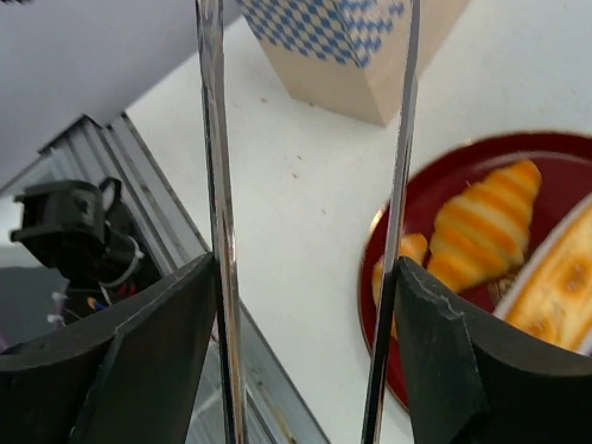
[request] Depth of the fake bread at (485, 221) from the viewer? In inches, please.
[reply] Roughly 15.3 inches from the viewpoint.
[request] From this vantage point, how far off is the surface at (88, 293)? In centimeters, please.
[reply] Maybe 56.9 centimeters.
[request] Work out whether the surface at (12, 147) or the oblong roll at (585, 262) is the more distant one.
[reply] The surface at (12, 147) lies farther out.
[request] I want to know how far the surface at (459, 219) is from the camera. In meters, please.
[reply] About 0.402 meters from the camera.
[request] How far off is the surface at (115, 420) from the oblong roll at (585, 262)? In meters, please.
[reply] approx 0.367 meters
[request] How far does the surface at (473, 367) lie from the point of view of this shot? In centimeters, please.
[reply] 7.0 centimeters from the camera.
